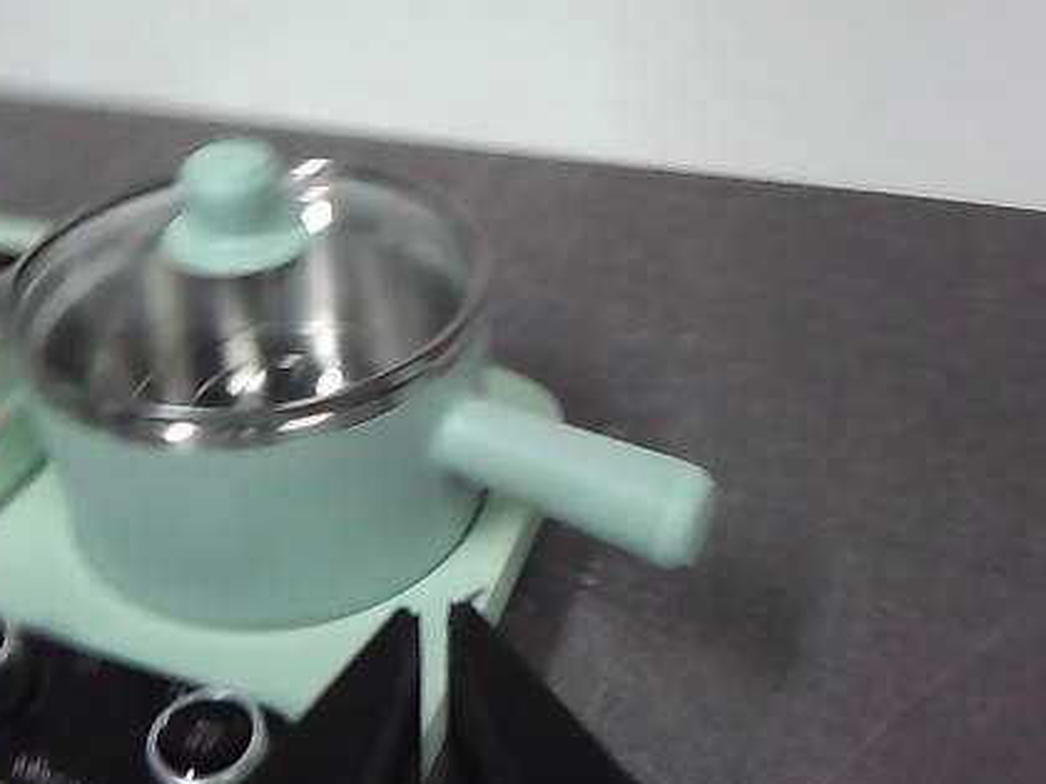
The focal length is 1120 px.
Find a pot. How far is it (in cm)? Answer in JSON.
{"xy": [245, 342], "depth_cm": 42.6}
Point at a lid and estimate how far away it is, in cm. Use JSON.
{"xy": [178, 302], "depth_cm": 42.0}
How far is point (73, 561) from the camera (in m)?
0.394
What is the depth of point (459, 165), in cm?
76.3
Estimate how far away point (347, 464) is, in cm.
33.1
